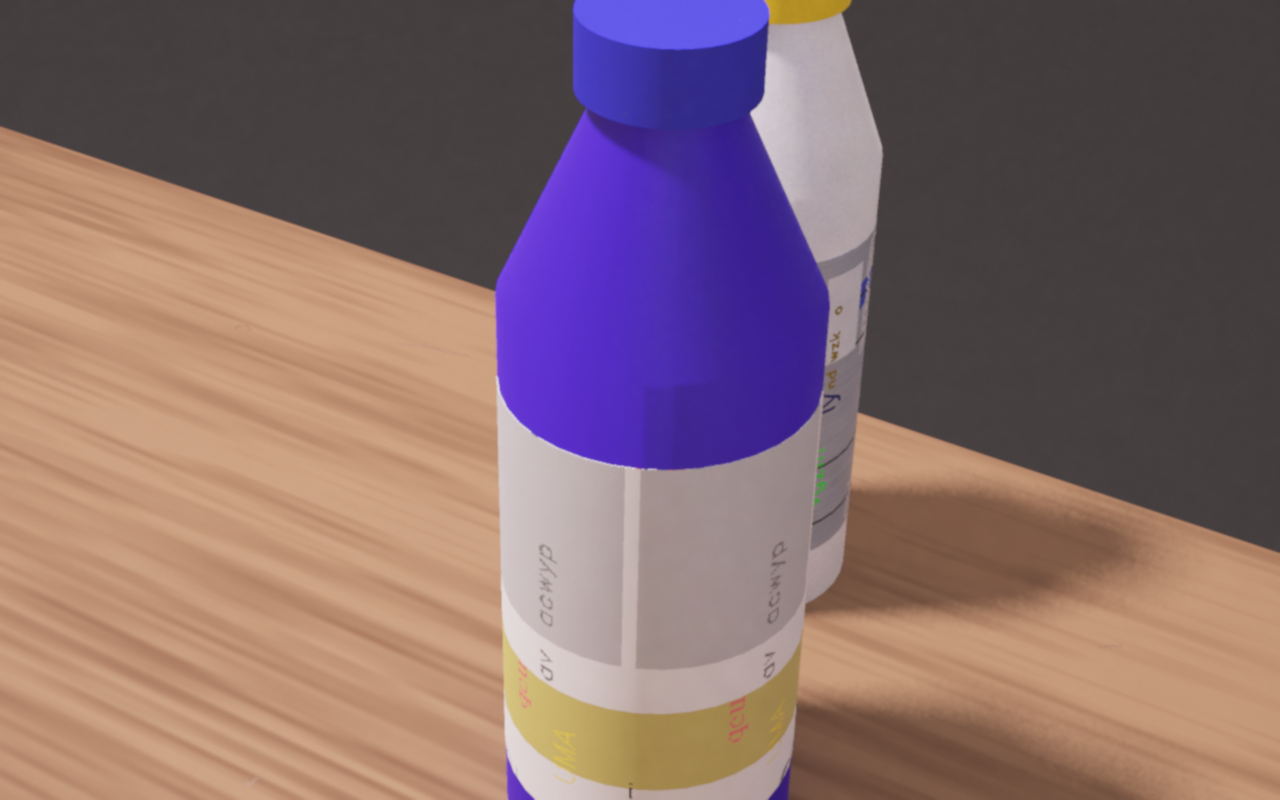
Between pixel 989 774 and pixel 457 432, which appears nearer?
pixel 989 774

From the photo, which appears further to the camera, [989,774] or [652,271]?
[989,774]

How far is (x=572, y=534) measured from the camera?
328 mm

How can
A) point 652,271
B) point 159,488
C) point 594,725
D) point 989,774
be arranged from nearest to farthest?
point 652,271, point 594,725, point 989,774, point 159,488

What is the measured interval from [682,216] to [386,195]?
2030 millimetres

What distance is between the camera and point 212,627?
1.419 ft

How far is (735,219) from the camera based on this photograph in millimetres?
306

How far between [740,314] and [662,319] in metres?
0.013

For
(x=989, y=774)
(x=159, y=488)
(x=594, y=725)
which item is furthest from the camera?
(x=159, y=488)

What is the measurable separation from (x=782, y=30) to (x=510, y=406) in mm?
97

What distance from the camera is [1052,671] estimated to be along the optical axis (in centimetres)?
42.6

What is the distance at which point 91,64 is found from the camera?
2.585m

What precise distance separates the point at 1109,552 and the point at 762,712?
0.138 metres

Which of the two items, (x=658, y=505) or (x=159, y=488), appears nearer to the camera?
(x=658, y=505)

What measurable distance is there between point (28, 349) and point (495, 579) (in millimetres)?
160

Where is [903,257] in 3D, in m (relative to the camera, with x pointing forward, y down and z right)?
(2.202, -0.159, 0.294)

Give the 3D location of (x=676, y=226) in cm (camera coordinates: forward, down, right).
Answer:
(30.3, -2.7, 0.6)

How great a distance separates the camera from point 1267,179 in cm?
237.8

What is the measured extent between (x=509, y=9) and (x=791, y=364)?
2.518 metres

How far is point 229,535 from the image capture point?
1.508 feet

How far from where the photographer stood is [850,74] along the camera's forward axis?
385mm

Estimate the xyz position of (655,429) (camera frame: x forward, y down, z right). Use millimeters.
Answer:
(312, 5, 2)

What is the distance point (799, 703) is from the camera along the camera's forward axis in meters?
0.416
